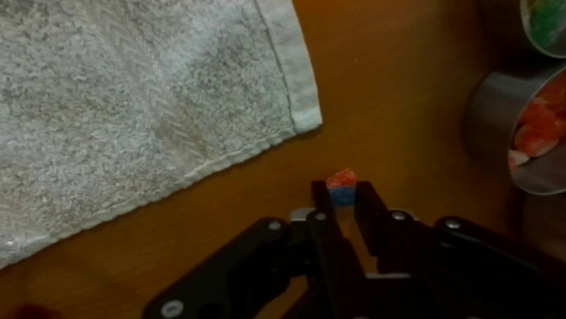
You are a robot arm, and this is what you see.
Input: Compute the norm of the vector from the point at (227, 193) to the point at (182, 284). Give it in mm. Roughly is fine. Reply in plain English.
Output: Close to 85 millimeters.
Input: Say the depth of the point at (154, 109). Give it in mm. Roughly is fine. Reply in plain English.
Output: Approximately 147 millimeters.
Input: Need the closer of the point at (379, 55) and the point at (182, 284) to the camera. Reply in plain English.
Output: The point at (182, 284), by the look of it.
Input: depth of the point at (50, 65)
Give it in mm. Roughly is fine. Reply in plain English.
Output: Close to 132 millimeters.
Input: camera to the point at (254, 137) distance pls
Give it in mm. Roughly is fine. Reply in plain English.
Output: It's 161 millimeters away.
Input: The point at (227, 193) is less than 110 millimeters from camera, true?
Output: No.
